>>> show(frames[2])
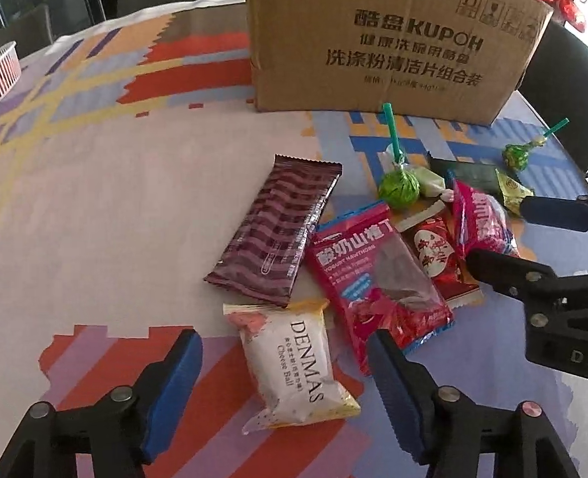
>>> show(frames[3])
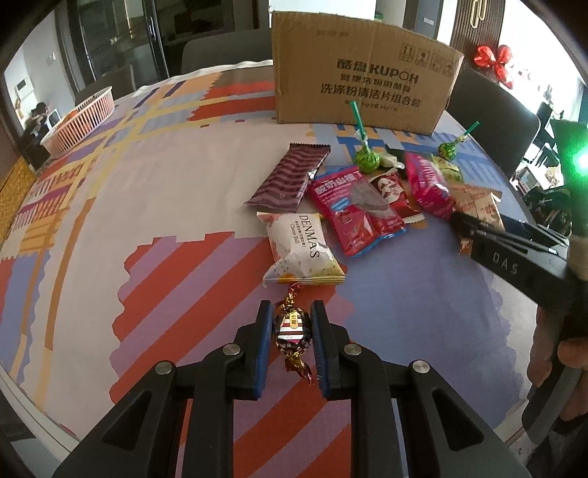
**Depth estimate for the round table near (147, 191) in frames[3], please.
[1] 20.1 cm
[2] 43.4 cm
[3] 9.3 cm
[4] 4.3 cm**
[1] 20.1 cm

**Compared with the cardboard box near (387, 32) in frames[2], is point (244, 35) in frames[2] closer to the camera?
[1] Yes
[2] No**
[2] No

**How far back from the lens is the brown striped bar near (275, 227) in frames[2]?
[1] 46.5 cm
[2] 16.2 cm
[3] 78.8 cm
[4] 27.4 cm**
[2] 16.2 cm

